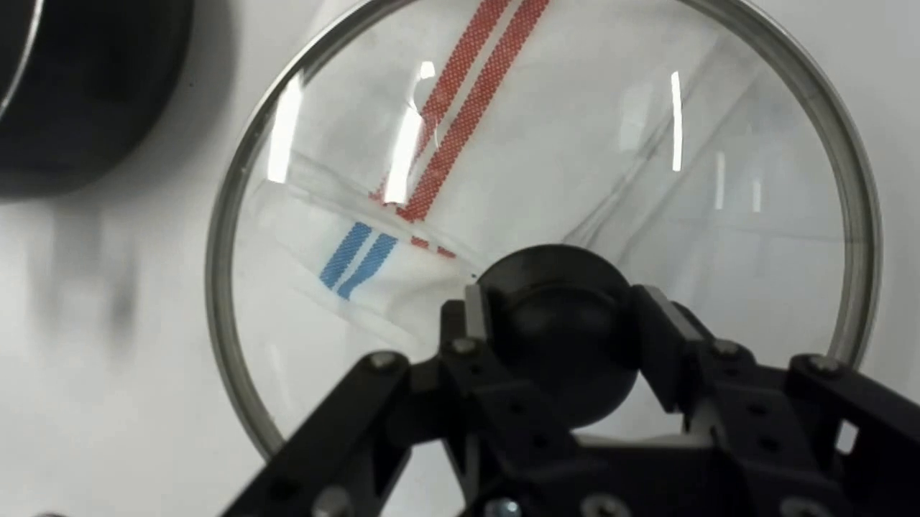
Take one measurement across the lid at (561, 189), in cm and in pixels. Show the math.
Real size ≈ 24.2 cm
Endpoints: (209, 244), (860, 144)
Apparent size = sqrt((860 - 209)^2 + (244 - 144)^2) = 659 px
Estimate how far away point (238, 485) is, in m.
0.335
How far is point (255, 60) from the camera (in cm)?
28.8
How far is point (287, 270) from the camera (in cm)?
30.0
